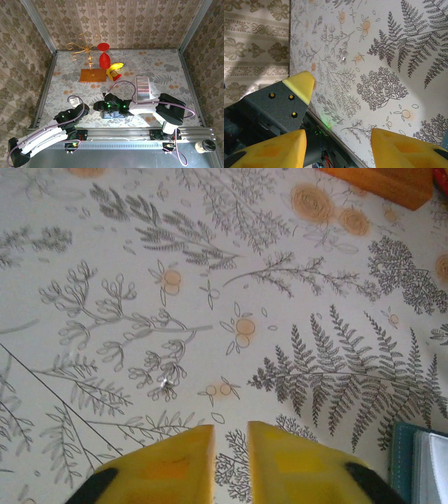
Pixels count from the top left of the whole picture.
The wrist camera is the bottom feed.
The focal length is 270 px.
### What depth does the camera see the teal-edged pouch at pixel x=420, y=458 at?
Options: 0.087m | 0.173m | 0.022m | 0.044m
0.173m

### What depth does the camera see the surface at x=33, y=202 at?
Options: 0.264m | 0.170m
0.170m

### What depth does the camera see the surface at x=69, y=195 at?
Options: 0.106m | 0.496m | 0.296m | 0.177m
0.177m

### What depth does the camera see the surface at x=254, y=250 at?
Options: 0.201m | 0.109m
0.201m

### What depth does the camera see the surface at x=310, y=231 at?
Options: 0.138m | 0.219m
0.219m

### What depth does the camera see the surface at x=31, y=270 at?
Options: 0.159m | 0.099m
0.159m

